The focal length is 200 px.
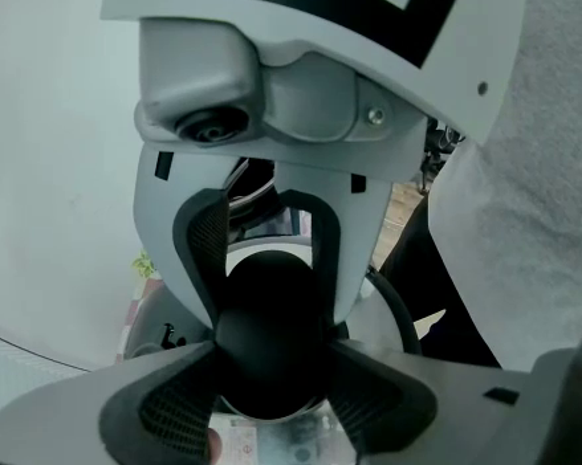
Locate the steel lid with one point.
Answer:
(277,455)

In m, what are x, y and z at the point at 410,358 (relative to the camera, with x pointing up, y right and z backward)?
(-0.034, 0.034, -0.046)

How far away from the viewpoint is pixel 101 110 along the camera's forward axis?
365mm

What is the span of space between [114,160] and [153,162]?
62.1 centimetres

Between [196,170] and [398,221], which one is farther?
[398,221]

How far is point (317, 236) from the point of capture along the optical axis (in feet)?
0.377

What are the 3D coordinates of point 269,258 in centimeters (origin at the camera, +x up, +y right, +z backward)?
(-1.3, -1.0, -9.3)

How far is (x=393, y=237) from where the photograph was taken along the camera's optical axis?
1.465 m

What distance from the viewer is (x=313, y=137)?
6.9cm

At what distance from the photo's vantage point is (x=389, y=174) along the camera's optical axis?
88 mm

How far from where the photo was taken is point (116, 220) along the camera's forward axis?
514 mm

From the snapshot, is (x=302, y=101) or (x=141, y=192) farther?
(x=141, y=192)

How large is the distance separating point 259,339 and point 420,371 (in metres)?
0.055

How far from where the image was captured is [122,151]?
0.467 m

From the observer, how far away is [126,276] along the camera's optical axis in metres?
0.453

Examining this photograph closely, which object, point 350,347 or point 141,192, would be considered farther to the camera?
point 141,192

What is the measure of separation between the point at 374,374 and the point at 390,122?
8.4cm

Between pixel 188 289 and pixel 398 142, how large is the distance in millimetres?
134
